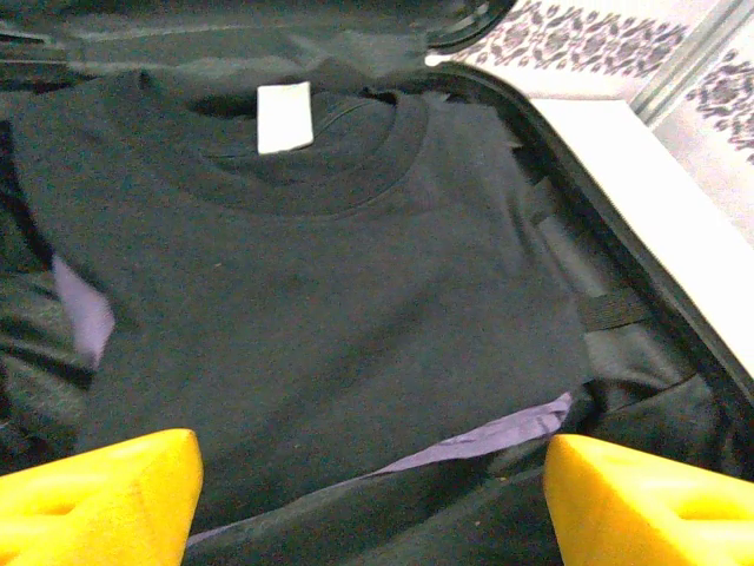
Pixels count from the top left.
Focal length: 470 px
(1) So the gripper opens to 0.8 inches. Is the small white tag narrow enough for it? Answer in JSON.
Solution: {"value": false}
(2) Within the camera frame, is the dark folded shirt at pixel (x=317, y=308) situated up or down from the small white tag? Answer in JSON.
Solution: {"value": "down"}
